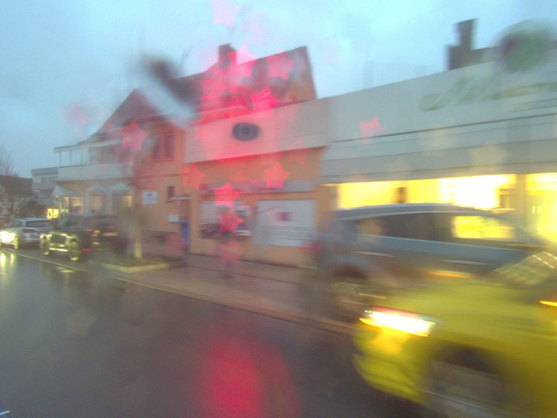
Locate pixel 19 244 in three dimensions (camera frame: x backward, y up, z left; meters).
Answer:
(-15.76, -1.65, 12.23)

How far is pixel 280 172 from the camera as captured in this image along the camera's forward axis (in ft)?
38.2

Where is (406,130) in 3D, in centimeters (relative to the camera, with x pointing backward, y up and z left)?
(-923, 194, -325)

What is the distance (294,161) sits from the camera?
37.3 ft

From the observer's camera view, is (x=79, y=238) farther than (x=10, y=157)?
No

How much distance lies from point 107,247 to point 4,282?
394cm

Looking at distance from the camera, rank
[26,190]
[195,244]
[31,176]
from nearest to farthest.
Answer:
[195,244] → [26,190] → [31,176]

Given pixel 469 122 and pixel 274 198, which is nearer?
pixel 469 122

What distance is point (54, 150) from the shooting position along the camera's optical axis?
2456cm

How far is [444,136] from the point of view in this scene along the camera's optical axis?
8119 millimetres

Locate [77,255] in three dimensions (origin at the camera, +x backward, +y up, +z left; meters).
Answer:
(-11.58, -1.55, 6.90)

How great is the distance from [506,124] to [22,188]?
4535 centimetres

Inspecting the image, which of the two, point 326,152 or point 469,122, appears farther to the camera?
point 326,152

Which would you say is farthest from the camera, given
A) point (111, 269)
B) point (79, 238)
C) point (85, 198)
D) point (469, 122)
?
point (85, 198)

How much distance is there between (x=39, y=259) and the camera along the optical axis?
13.1 m

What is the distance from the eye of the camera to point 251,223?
12.1 m

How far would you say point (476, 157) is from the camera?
24.6 ft

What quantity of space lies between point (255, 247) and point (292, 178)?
2.67 m

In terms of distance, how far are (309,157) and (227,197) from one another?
12.3 feet

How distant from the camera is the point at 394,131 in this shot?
9.41 m

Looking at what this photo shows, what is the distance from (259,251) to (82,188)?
57.7 ft

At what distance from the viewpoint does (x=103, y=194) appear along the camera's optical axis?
22233 millimetres

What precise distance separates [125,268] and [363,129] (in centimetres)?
769
